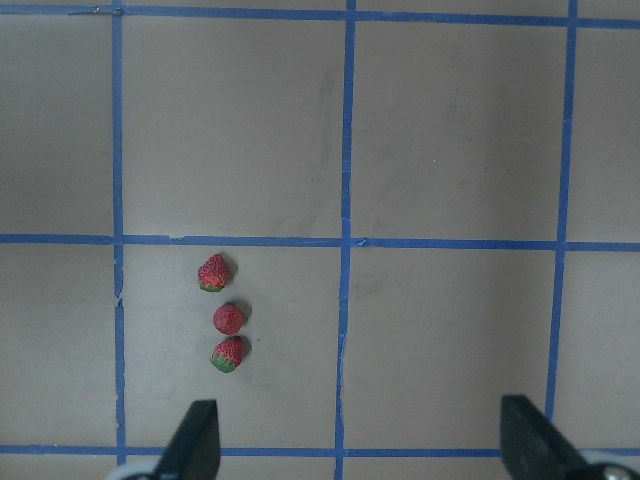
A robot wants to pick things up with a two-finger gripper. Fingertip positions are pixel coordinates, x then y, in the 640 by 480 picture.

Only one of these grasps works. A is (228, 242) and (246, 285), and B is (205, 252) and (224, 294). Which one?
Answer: B

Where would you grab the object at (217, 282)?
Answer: [[191, 272], [238, 272]]

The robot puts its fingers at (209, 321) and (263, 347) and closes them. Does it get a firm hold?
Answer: No

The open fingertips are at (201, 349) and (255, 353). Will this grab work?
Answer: Yes

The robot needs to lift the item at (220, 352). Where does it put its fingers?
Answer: [[207, 341], [250, 362]]

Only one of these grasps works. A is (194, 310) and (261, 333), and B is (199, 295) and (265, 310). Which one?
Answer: A

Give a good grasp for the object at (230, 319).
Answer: [[208, 304], [250, 330]]

